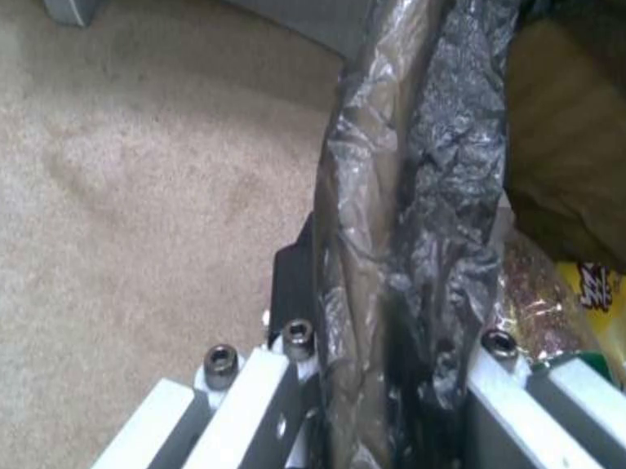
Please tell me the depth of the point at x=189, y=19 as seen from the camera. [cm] Its depth is about 63.0 cm.
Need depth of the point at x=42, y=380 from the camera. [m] Depth: 0.393 m.
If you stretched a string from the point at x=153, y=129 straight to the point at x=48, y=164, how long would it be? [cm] It comes to 13.3 cm.
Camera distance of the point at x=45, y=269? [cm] Depth: 43.7 cm.
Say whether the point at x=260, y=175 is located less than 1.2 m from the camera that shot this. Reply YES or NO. YES
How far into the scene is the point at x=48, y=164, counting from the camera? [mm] Estimated at 488 mm.
